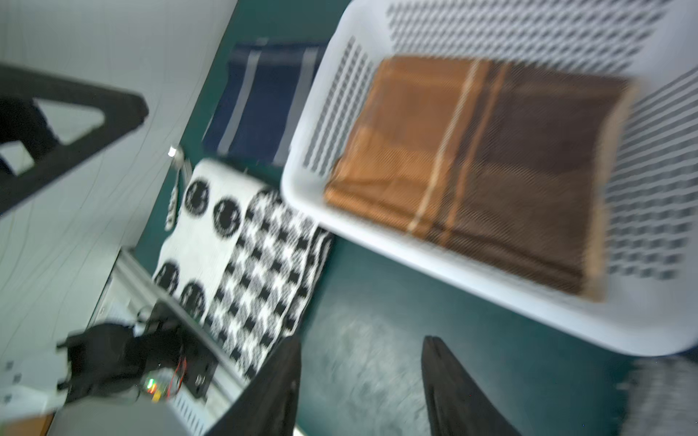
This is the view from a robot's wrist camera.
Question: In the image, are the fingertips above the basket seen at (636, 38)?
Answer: No.

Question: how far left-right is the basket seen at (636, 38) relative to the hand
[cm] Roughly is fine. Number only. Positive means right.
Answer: 26

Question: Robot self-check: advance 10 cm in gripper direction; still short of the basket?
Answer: Yes.

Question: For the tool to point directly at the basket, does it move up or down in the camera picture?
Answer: up

